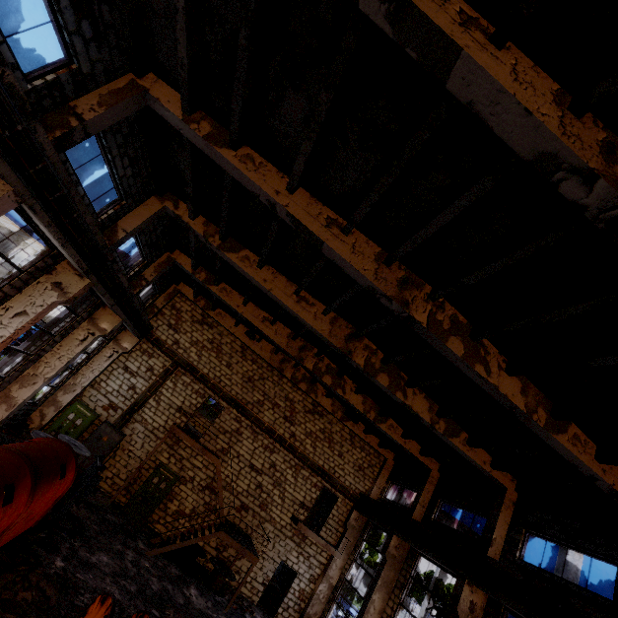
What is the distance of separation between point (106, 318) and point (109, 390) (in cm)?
547

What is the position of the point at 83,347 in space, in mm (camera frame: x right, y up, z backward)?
(-9442, -1614, -13227)

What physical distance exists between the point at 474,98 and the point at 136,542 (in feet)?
60.4

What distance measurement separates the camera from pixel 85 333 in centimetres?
1340

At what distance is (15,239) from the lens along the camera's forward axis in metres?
20.9

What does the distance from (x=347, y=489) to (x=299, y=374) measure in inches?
298

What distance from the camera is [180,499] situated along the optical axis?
54.3ft

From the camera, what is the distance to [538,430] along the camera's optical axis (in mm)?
8273

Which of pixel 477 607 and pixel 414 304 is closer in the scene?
pixel 414 304

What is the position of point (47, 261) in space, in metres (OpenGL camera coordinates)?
(-7.70, 1.39, -9.35)

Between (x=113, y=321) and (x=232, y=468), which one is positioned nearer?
(x=113, y=321)

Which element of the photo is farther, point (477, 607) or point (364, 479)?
point (364, 479)

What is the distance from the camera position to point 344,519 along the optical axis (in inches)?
738

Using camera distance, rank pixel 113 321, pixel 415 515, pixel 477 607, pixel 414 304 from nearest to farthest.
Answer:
pixel 414 304 → pixel 477 607 → pixel 113 321 → pixel 415 515

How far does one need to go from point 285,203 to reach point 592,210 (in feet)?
18.7

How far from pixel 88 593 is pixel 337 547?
43.2ft

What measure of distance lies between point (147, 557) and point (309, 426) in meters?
9.99

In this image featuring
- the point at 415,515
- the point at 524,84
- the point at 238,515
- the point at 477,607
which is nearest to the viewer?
the point at 524,84

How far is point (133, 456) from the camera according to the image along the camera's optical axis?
1650cm

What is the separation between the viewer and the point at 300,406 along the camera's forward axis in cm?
1995

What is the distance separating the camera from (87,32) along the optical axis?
6.10 metres

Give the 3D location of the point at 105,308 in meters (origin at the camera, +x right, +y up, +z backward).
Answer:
(-8.95, 0.04, -13.94)

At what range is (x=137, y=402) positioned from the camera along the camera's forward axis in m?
17.2
